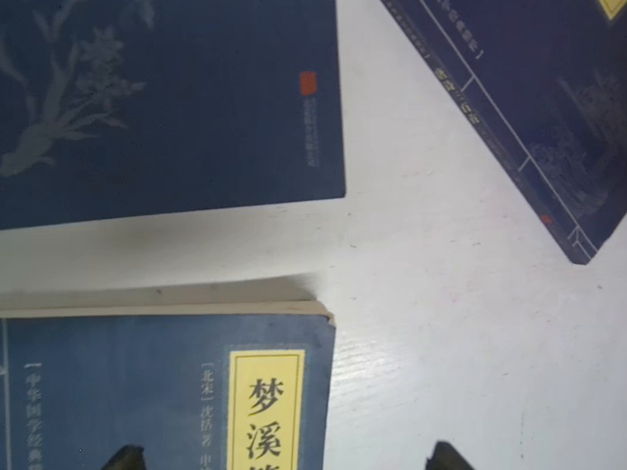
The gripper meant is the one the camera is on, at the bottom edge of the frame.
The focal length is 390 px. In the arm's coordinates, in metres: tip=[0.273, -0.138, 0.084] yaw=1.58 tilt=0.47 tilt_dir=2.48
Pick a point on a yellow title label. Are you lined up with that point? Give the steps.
Yellow title label: at (265, 373)
Spot straight below the gripper: (239, 355)
Offset right in the picture ≈ 0.011 m
Offset up in the picture ≈ -0.009 m
Picture right, in the arm's axes = (cos(yaw), sin(yaw)) = (cos(1.58), sin(1.58)) = (-0.009, 1.000)
Picture up, in the arm's axes = (-sin(yaw), cos(yaw)) = (-1.000, -0.009)
Move = offset right · picture right + offset up · picture up = 0.011 · (-0.009, 1.000) + (-0.009) · (-1.000, -0.009) = (0.009, 0.011) m
Goal = tip + move = (0.273, -0.138) + (0.009, 0.011) = (0.282, -0.127) m
Distance to move = √(0.009² + 0.011²) = 0.014 m
Lined up (within 0.02 m)? 0.014 < 0.02, so yes
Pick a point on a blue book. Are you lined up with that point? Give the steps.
Blue book: at (195, 383)
Spot straight below the gripper: (239, 355)
Offset right in the picture ≈ -0.018 m
Offset up in the picture ≈ -0.010 m
Picture right, in the arm's axes = (cos(yaw), sin(yaw)) = (cos(1.58), sin(1.58)) = (-0.009, 1.000)
Picture up, in the arm's axes = (-sin(yaw), cos(yaw)) = (-1.000, -0.009)
Move = offset right · picture right + offset up · picture up = -0.018 · (-0.009, 1.000) + (-0.010) · (-1.000, -0.009) = (0.010, -0.018) m
Goal = tip + move = (0.273, -0.138) + (0.010, -0.018) = (0.283, -0.156) m
Distance to move = √(0.010² + (-0.018)²) = 0.021 m
Lined up (within 0.02 m)? 0.021 ≥ 0.02, so no
